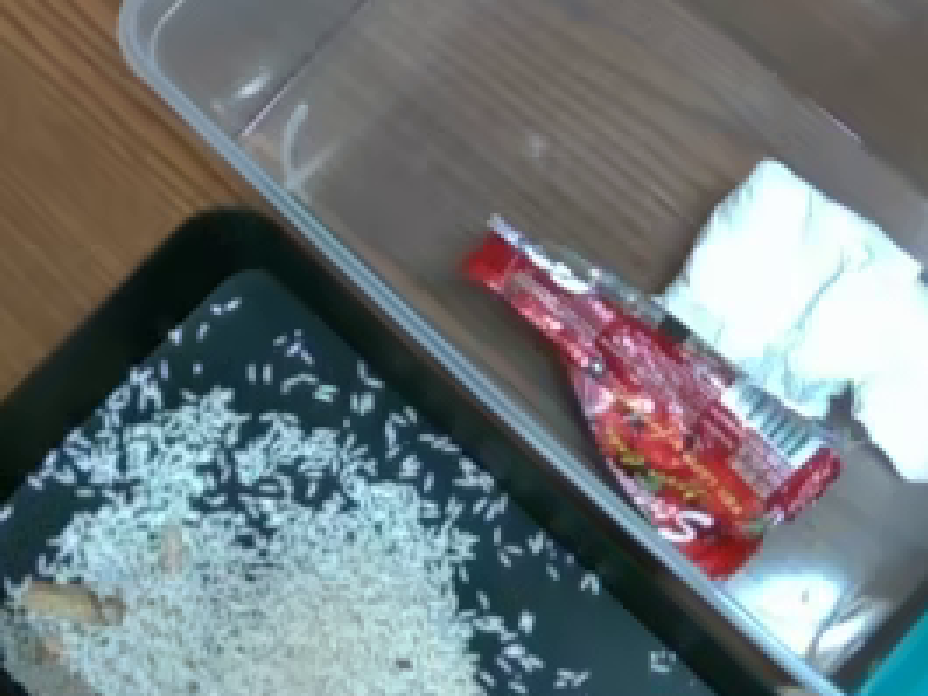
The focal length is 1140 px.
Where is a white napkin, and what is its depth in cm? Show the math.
Location: (796, 292)
Edge pixels: (784, 400), (889, 239)
Span in pixels = √((889 - 784)² + (400 - 239)²) = 192 px
Actual span ≈ 6.3 cm
Depth = focal length · actual span / span in pixels = 1140 · 6.3 / 192 = 37.4 cm
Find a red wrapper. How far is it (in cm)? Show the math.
Location: (726, 463)
Edge pixels: (466, 262), (786, 518)
Span in pixels = √((786 - 466)² + (518 - 262)²) = 410 px
Actual span ≈ 13.2 cm
Depth = focal length · actual span / span in pixels = 1140 · 13.2 / 410 = 36.7 cm
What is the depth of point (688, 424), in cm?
36.6
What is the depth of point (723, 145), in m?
0.419
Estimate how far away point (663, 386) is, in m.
0.368
